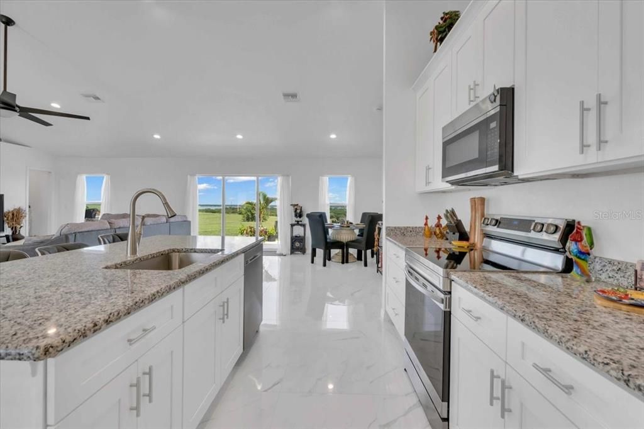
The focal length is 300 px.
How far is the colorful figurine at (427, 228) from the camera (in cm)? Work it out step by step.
Endpoints: (427, 215), (427, 238)
Physical span ≈ 21.8 cm
Span in pixels = 238 - 215 = 23 px
Depth = focal length × physical span / span in pixels = 300 × 21.8 / 23 = 284.3 cm
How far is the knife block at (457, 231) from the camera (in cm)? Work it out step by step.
Endpoints: (455, 220), (466, 241)
Physical span ≈ 19.8 cm
Span in pixels = √((466 - 455)² + (241 - 220)²) = 24 px
Depth = focal length × physical span / span in pixels = 300 × 19.8 / 24 = 247.5 cm
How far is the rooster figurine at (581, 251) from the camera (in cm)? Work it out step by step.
Endpoints: (580, 221), (578, 276)
Physical span ≈ 24.0 cm
Span in pixels = √((580 - 578)² + (276 - 221)²) = 55 px
Depth = focal length × physical span / span in pixels = 300 × 24.0 / 55 = 130.9 cm
